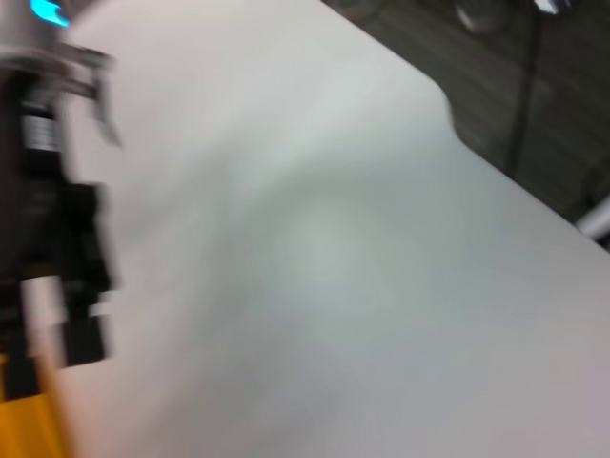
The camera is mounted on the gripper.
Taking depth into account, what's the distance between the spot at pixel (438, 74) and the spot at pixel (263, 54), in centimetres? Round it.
approx 102cm
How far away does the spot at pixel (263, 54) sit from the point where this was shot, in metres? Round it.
I'd estimate 0.49m.
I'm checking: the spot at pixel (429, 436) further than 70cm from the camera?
no
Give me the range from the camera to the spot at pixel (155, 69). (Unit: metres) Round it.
0.53m or so.
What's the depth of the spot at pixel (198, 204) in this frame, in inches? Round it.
Looks like 18in.
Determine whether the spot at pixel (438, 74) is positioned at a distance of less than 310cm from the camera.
yes
